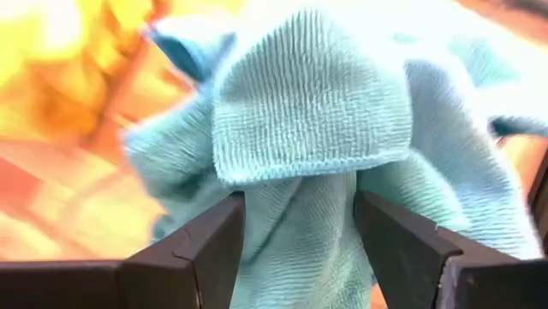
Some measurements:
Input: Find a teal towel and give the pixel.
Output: (317, 129)
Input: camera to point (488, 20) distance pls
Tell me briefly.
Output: Depth: 237 mm.
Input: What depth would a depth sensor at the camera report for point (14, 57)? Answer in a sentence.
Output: Point (14, 57) sits about 167 mm away.
